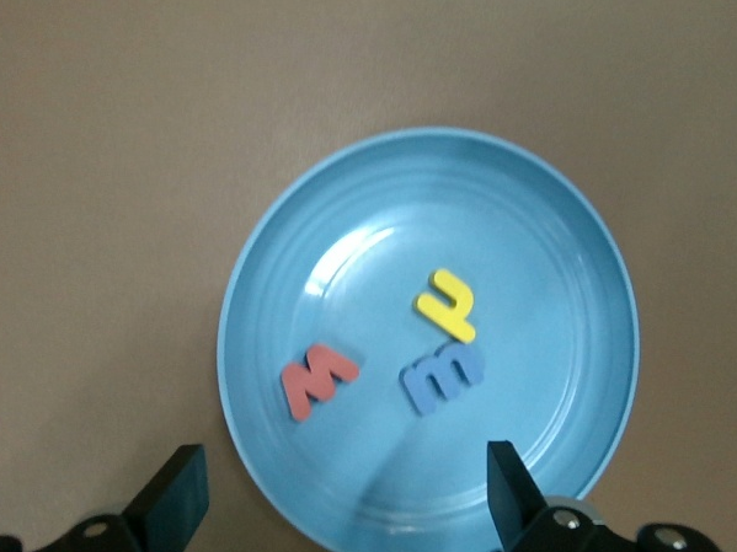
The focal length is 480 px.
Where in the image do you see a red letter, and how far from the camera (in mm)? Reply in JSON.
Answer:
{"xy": [318, 382], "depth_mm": 215}

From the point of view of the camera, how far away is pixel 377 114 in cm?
23.7

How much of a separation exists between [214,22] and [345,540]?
0.243 metres

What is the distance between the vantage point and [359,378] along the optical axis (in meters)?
0.225

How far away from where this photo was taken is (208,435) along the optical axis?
8.51 inches

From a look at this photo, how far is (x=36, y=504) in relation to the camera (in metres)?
0.202

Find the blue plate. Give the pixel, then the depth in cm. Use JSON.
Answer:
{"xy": [537, 261], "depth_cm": 24.1}

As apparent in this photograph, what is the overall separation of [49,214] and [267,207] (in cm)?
9.3

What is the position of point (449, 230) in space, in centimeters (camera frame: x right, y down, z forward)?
(4.0, -2.3, 23.5)

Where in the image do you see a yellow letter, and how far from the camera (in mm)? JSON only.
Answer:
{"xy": [444, 310], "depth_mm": 226}

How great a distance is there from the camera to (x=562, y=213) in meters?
0.233

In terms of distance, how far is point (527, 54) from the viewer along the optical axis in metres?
0.254

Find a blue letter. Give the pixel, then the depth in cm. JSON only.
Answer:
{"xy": [442, 374], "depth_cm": 22.8}

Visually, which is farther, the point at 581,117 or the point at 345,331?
the point at 581,117

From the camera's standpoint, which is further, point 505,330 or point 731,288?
point 731,288

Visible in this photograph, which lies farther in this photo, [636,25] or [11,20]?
[636,25]

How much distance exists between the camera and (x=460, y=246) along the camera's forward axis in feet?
0.776

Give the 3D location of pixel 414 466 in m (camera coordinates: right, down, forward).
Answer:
(0.022, 0.091, 0.227)

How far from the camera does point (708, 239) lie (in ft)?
0.890

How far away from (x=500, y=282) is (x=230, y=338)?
0.132m

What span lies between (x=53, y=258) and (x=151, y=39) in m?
0.108
